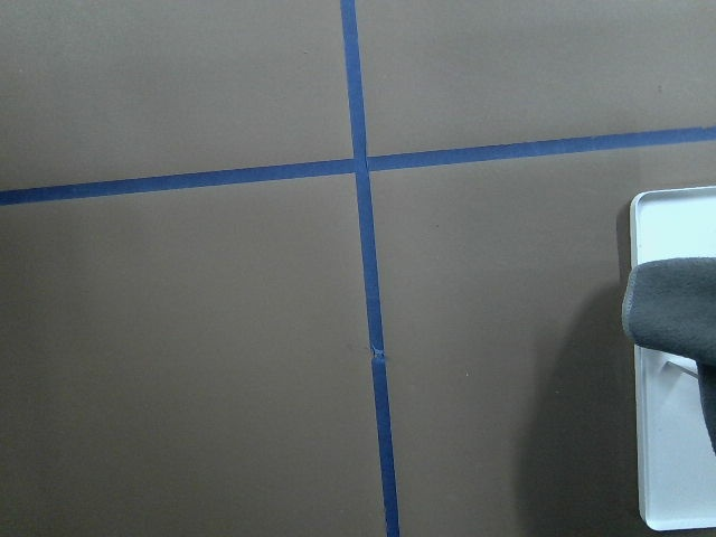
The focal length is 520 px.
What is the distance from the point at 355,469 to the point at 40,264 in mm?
267

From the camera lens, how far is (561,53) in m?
0.346

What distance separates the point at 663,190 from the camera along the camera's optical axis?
34.9cm

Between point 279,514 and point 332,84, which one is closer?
point 332,84

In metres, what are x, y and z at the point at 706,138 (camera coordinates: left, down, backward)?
(-0.234, -0.090, -0.349)

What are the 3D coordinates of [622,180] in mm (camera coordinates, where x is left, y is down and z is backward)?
(-179, -62, -353)

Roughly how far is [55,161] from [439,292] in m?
0.282

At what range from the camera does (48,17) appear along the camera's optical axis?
0.352 m

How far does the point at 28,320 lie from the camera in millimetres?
371

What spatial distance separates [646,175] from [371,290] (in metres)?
0.202

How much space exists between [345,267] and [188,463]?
0.601ft

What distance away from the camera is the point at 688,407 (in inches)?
14.32

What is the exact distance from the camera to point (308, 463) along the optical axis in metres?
0.376

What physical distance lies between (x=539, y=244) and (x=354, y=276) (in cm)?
13.0

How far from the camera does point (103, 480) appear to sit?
38.1 cm

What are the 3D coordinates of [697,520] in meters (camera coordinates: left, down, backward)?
(-0.243, 0.179, -0.370)

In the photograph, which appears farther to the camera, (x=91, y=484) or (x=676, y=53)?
(x=91, y=484)

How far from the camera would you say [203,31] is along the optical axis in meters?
0.351

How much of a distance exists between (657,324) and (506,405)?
4.65 inches

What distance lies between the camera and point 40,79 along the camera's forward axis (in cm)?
35.6
